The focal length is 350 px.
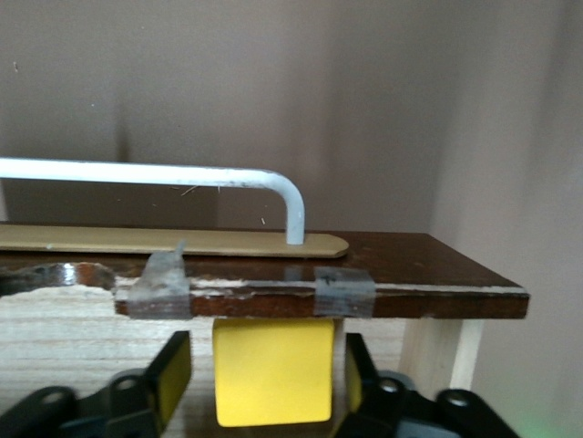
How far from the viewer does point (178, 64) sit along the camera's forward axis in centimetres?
27.0

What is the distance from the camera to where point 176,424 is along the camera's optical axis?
0.732ft

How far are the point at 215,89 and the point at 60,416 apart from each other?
0.784 ft

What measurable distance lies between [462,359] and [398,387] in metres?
0.056

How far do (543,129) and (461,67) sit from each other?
0.096 metres

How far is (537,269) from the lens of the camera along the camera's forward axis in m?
0.345

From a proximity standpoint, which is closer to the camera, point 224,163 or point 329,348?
point 329,348

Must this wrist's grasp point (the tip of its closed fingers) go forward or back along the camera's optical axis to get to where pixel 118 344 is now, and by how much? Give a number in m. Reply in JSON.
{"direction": "forward", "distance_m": 0.034}

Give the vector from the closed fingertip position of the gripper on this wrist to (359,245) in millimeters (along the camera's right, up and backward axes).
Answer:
(42, 48, -4)

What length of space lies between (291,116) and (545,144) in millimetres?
228

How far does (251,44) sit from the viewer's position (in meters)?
0.270

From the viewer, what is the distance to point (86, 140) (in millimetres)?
281

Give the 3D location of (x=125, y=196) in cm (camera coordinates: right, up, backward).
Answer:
(-14.2, 2.0, -29.6)

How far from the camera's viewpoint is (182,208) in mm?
302

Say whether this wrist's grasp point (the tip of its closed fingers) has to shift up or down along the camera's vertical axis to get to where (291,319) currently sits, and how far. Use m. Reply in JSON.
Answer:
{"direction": "up", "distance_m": 0.020}

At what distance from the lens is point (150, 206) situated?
0.300m

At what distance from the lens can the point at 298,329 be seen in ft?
0.464

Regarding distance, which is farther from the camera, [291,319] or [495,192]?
[495,192]

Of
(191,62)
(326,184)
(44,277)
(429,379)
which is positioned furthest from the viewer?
(326,184)

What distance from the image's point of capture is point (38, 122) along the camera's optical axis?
27.5cm

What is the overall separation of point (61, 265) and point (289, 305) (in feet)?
0.276

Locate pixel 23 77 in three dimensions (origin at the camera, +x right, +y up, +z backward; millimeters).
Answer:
(-205, 109, -265)

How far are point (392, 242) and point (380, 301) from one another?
0.203ft

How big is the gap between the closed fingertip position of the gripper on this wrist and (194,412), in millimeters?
100

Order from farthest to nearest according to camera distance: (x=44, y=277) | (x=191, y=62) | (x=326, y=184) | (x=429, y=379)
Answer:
(x=326, y=184)
(x=191, y=62)
(x=429, y=379)
(x=44, y=277)

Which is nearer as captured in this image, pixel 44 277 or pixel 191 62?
pixel 44 277

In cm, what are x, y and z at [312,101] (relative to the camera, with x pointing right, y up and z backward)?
(1.6, 9.6, -28.5)
